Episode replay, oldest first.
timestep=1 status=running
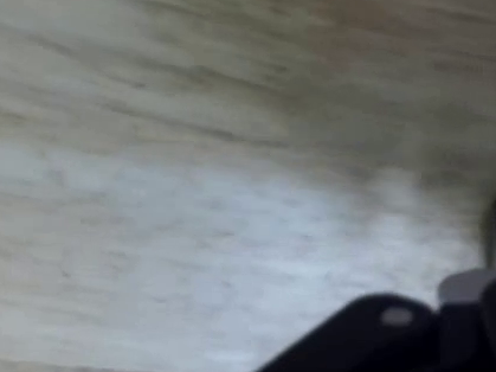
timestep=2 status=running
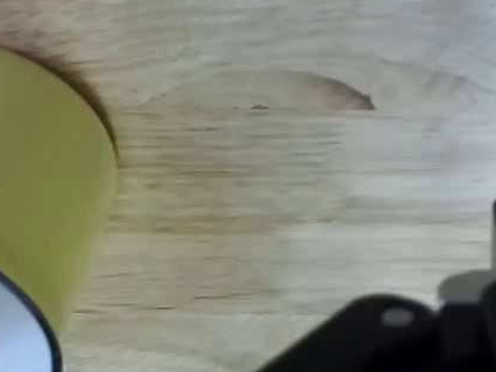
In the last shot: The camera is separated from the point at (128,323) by 0.37 m.
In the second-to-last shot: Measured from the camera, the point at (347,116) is 0.16 m away.
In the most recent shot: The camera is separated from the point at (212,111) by 0.30 m.
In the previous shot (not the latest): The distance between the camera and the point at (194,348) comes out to 0.18 m.
